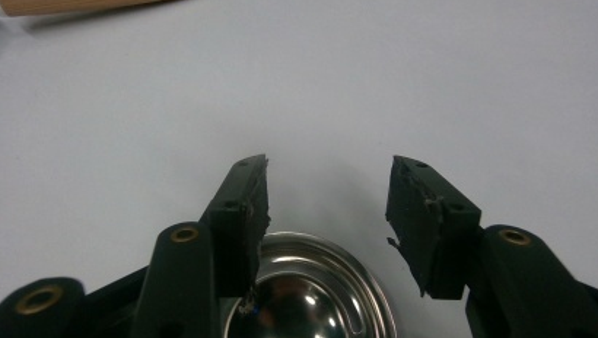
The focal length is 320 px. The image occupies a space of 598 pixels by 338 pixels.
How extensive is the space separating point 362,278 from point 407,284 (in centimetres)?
2.7

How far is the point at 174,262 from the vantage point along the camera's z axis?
0.060 m

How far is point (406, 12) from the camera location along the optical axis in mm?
225

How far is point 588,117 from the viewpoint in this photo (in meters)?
0.185

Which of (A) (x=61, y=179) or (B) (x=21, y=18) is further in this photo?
(B) (x=21, y=18)

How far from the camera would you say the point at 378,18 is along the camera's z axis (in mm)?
220

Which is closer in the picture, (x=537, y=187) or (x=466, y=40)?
(x=537, y=187)

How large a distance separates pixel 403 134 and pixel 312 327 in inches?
4.48

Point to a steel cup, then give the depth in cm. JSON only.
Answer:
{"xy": [309, 299], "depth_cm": 9.9}

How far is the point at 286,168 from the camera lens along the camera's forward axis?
15.8 cm

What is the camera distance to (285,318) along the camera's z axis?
9.6 cm

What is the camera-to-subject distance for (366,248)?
0.459 feet

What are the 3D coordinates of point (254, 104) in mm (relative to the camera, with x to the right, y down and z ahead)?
(-25, -36, 177)

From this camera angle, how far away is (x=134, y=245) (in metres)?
0.135

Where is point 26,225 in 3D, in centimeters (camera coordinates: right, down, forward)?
(-11.9, 2.5, 13.7)

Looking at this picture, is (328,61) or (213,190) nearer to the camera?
(213,190)

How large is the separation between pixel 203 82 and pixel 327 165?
88 millimetres

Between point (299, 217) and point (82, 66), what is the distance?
0.157 m
